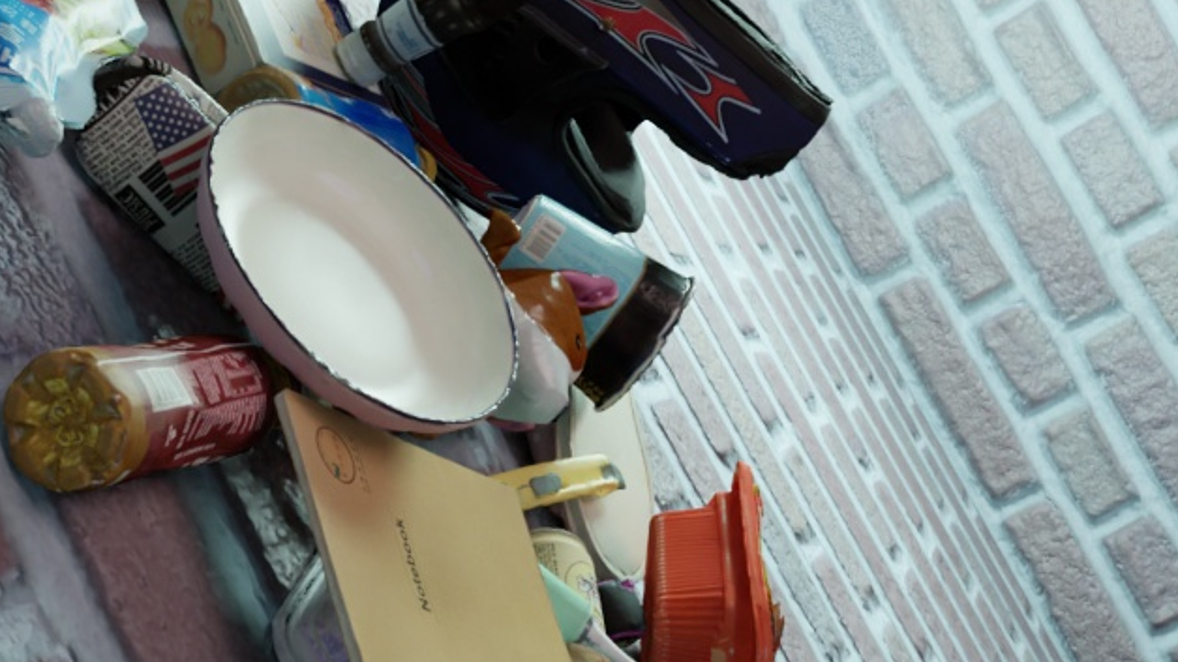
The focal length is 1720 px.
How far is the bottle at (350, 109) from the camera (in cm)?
106.5
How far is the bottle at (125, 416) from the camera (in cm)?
74.4
